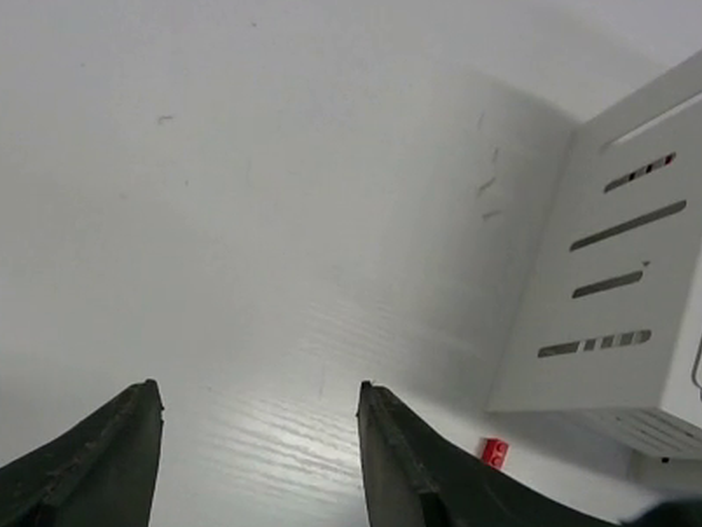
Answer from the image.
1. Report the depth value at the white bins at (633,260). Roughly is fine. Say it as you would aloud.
Thirty-one centimetres
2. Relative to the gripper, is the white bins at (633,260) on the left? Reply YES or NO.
NO
